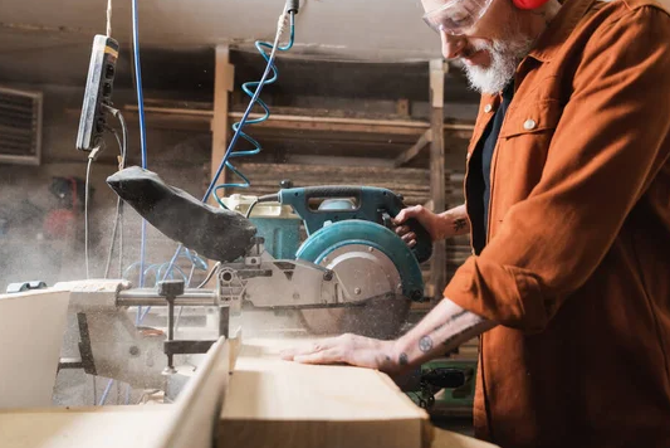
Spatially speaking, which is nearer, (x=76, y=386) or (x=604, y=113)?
(x=604, y=113)

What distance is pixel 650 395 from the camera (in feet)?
2.30

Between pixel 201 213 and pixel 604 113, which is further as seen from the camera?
pixel 201 213

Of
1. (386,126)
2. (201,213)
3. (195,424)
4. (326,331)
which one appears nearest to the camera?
(195,424)

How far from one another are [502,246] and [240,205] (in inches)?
34.7

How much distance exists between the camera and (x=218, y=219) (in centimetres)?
94

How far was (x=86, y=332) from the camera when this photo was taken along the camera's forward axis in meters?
0.97

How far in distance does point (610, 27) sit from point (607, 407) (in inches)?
22.7

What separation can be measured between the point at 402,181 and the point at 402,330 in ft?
4.35

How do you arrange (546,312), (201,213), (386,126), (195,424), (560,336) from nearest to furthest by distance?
(195,424)
(546,312)
(560,336)
(201,213)
(386,126)

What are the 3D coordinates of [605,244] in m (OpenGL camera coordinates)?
(0.36, -0.03, -0.61)

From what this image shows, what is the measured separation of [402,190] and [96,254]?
5.50 feet

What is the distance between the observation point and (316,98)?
3294 mm

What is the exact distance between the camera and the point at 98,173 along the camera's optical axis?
3.20 meters

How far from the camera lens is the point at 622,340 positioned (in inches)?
27.8

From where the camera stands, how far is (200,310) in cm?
134

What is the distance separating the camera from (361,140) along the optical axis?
2.70 m

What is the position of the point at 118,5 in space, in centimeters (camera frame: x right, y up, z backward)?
(-104, 105, -216)

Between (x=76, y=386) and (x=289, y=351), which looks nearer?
(x=289, y=351)

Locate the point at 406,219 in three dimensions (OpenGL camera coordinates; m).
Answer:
(0.22, 0.01, -1.38)

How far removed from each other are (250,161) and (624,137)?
2.54 metres

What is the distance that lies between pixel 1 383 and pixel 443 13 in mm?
997

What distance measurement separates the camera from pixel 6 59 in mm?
2808
